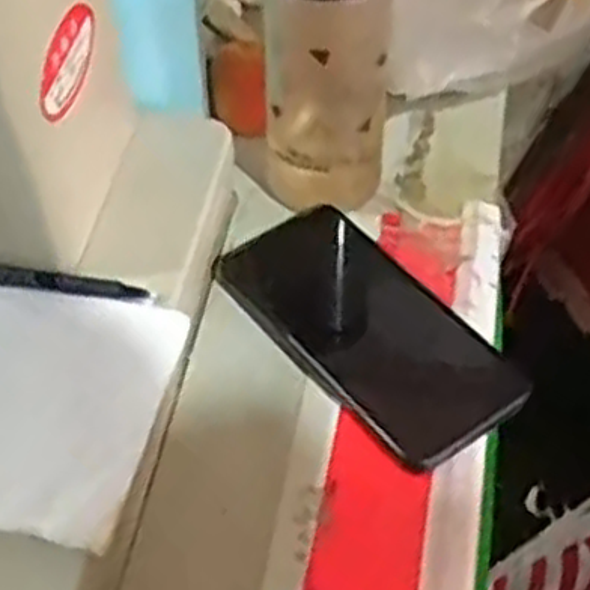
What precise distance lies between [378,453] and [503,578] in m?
0.628

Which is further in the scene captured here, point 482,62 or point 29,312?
point 482,62

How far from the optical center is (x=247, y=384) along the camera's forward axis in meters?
0.518

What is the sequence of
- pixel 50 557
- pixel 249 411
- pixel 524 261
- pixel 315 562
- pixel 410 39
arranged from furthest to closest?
1. pixel 524 261
2. pixel 410 39
3. pixel 249 411
4. pixel 315 562
5. pixel 50 557

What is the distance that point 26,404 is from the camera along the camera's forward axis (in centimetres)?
44.5

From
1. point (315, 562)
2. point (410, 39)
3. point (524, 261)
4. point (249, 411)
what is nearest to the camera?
point (315, 562)

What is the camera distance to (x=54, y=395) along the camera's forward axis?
1.476 ft

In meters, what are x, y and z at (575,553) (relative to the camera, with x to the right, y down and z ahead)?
(0.272, 0.251, 1.005)

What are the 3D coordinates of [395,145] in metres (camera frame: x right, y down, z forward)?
(0.060, -0.090, 0.635)

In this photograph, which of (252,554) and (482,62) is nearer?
(252,554)

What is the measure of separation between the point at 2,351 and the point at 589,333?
0.740m

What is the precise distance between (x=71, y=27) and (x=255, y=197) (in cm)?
17.0

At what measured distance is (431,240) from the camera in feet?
1.901

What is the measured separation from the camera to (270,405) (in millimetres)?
511

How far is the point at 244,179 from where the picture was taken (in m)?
0.610

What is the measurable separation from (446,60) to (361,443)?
0.729ft

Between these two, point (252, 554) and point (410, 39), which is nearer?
point (252, 554)

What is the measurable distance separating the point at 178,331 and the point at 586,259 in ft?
2.137

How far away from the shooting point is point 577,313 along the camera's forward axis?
1085 mm

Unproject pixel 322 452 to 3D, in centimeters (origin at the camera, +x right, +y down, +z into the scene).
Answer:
(1.3, 7.5, 49.1)

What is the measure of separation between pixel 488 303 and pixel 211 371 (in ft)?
0.497

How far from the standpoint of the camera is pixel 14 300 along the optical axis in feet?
1.569

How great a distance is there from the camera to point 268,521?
0.472 metres
